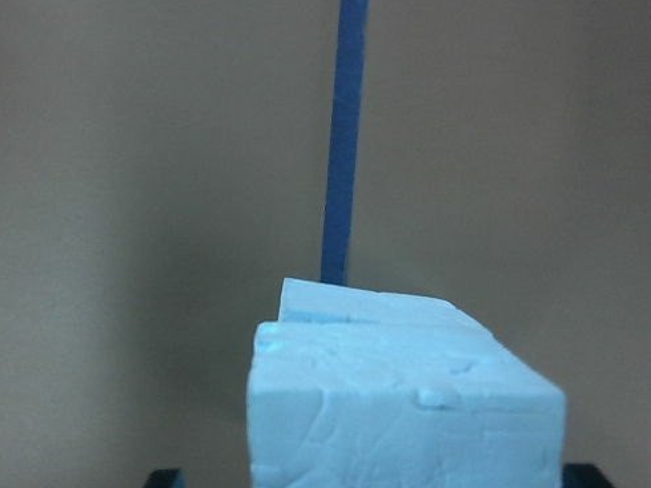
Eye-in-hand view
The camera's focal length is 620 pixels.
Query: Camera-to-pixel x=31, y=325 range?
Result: 22.6 cm
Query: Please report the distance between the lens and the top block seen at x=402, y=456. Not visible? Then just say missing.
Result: 11.7 cm
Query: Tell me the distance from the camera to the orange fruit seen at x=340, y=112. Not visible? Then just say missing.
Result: missing
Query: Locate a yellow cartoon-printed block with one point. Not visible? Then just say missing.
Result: missing
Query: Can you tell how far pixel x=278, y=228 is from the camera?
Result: 22.5 cm
